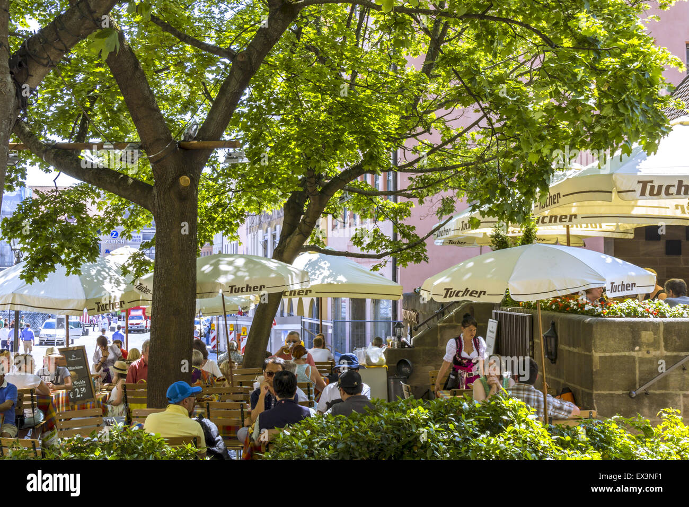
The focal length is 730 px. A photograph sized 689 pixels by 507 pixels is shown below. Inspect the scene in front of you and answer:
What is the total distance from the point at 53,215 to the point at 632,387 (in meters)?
9.38

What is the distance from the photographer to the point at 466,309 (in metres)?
16.8

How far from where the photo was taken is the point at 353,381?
7.07 meters

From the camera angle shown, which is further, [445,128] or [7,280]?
[445,128]

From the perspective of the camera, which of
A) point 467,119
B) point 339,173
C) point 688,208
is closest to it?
point 688,208

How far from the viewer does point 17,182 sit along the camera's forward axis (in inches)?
571

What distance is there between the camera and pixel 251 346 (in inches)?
591

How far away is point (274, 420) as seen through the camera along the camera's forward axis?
22.5 ft

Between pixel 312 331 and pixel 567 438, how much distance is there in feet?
104

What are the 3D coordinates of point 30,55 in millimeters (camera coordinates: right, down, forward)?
(-2664, -1675, 6188)

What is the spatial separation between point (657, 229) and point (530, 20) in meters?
12.5

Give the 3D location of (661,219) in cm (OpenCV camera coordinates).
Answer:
(501, -53, 1152)

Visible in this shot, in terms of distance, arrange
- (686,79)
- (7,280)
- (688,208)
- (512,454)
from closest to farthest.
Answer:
(512,454) → (688,208) → (7,280) → (686,79)

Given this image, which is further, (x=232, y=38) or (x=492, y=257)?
(x=232, y=38)

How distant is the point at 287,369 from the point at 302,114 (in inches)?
187

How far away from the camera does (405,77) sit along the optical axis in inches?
591

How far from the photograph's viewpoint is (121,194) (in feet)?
28.4

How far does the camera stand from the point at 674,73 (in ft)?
85.8

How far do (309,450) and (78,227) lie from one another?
8833 mm

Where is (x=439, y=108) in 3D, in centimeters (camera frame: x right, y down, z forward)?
(193, -296, 1490)

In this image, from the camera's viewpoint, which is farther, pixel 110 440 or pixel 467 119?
pixel 467 119

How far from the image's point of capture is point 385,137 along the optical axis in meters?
12.6
